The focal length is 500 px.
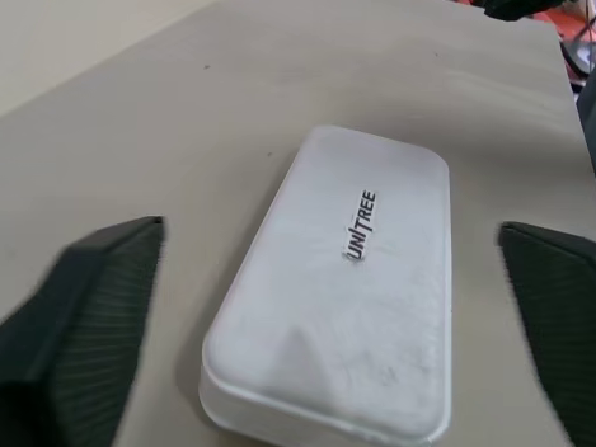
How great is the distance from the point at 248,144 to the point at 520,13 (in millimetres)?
179

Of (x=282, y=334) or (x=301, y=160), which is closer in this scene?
(x=282, y=334)

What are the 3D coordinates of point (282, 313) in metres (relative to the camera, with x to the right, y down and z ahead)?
(-0.005, 0.031, 0.178)

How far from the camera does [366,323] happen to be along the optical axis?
0.182 m

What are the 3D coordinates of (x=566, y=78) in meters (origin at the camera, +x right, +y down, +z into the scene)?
(0.276, -0.150, 0.510)

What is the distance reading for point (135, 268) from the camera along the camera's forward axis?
0.086m

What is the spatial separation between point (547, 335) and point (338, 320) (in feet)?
0.329

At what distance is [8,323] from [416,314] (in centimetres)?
15.2

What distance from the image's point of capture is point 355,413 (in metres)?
0.151

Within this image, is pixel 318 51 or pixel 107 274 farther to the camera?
pixel 318 51

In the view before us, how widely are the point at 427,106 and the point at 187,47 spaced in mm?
203

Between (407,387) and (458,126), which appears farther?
(458,126)

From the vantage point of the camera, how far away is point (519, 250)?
0.314 feet

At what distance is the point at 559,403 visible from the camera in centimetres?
8.0

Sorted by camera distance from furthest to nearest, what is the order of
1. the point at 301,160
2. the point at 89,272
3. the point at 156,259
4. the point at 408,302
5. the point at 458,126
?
the point at 458,126 > the point at 301,160 > the point at 408,302 > the point at 156,259 > the point at 89,272

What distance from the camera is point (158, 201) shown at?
0.248 metres

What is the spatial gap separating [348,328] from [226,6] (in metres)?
0.428

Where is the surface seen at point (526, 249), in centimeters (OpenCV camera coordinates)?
(4.2, 0.5, 9.3)

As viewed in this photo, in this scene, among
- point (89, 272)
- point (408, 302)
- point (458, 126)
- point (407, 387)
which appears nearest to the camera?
point (89, 272)

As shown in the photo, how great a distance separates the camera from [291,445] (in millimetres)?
157

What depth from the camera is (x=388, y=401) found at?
0.156 m

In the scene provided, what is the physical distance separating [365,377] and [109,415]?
102 millimetres

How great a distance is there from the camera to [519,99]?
0.439m
